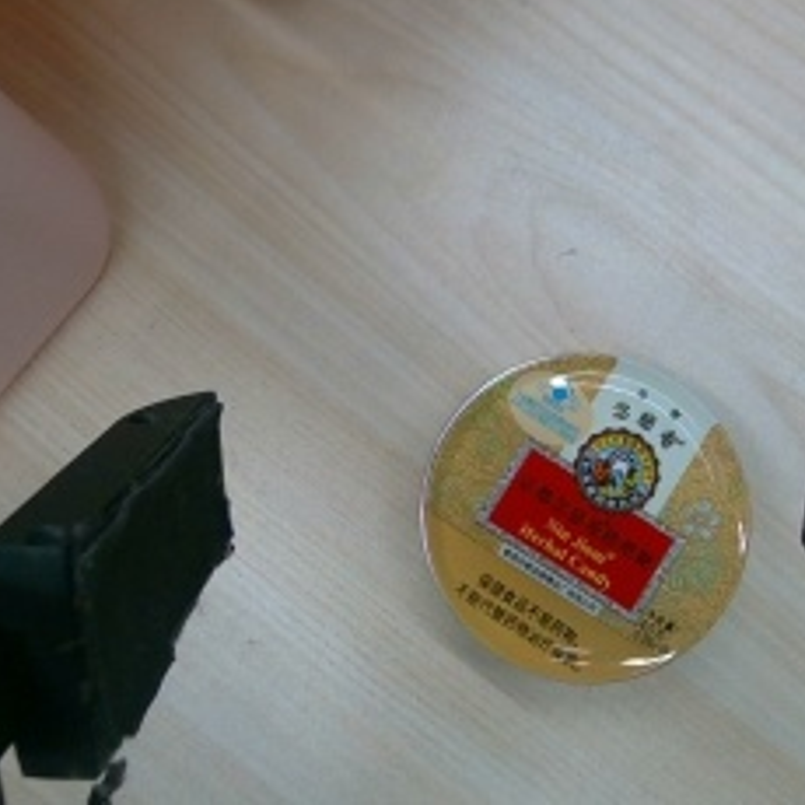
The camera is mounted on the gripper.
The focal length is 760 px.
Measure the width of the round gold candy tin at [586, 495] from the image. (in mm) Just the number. 69
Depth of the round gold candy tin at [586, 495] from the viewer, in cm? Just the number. 16.2
